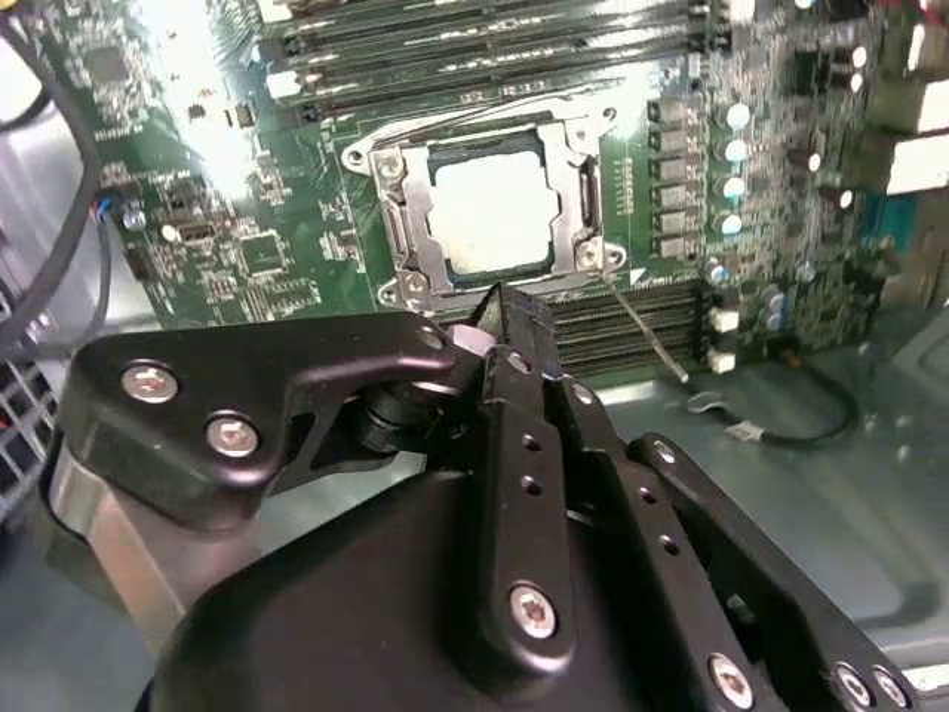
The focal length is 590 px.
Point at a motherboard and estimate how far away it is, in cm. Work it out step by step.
Location: (315, 156)
Opposite edges: (111, 189), (917, 189)
Size in the image = 917 - 111 = 806 px
Real size ≈ 29.4 cm
Depth = focal length · real size / size in the image = 590 · 29.4 / 806 = 21.5 cm
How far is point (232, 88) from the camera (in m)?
0.20
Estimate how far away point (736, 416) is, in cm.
24.8
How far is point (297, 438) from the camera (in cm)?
9.7
